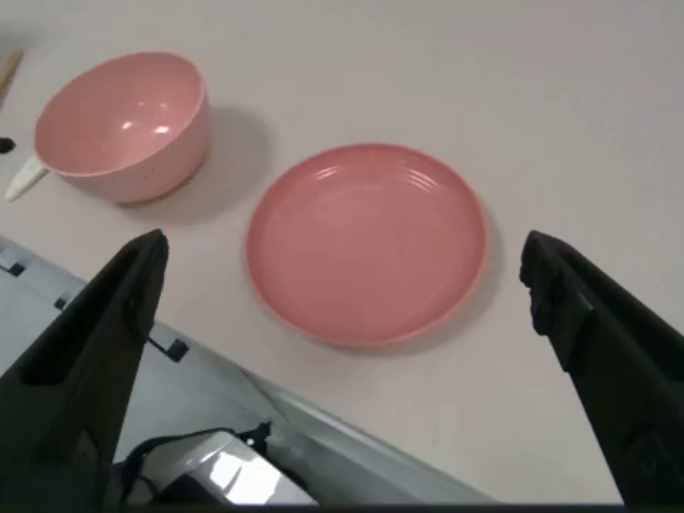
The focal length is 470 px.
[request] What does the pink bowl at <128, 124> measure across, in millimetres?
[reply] 146 millimetres
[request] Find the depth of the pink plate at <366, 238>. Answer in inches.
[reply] 13.5 inches
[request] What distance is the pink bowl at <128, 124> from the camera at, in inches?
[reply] 16.7 inches
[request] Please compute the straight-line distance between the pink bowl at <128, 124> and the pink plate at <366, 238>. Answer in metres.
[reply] 0.248 metres
